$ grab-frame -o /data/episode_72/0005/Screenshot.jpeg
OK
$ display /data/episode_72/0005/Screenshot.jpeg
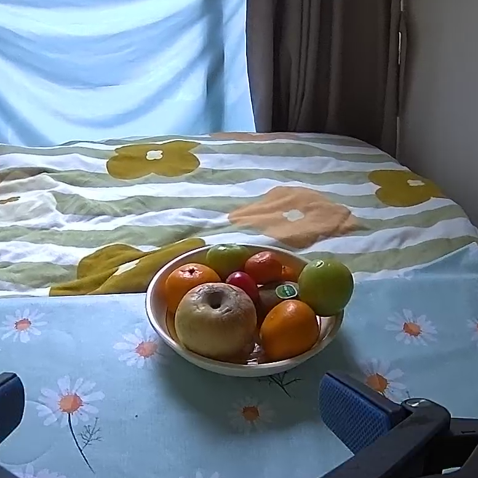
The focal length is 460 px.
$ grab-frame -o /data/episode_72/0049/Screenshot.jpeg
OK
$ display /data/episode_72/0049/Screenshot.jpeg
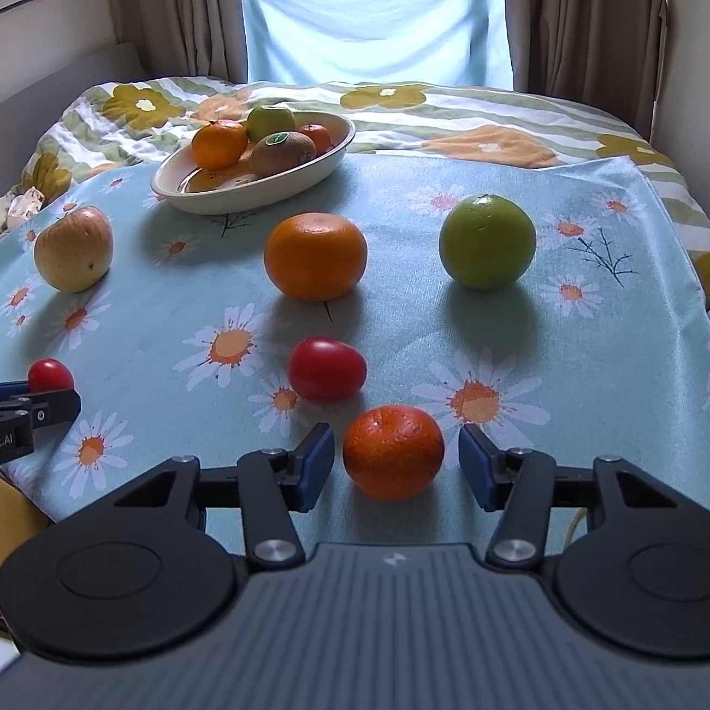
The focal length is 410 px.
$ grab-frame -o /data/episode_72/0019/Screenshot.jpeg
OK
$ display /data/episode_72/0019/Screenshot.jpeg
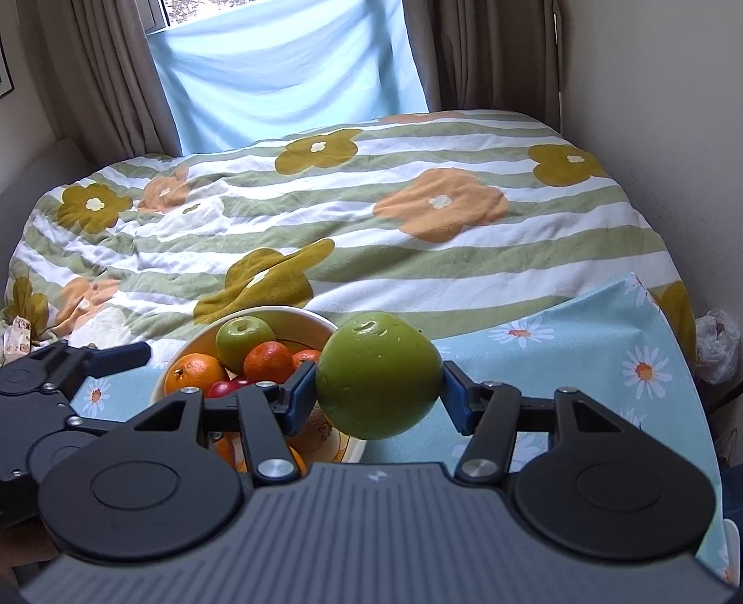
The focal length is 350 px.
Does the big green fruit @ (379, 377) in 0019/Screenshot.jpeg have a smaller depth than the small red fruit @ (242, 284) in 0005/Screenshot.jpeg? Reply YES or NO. YES.
